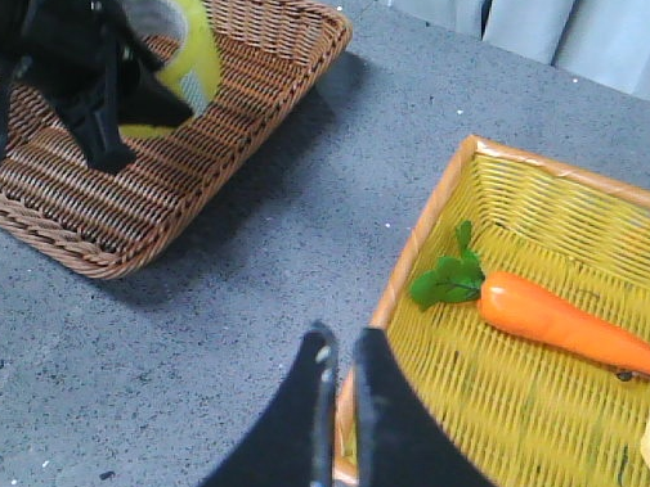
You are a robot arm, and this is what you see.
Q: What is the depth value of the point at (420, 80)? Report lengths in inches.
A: 24.7 inches
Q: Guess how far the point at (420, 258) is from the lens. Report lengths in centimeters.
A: 44.2 centimeters
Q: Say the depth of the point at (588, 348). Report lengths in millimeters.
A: 433 millimeters
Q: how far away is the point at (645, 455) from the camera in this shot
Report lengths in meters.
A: 0.407 meters
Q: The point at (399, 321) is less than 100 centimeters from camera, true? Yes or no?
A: Yes
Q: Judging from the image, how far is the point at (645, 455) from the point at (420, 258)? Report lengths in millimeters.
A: 186 millimeters
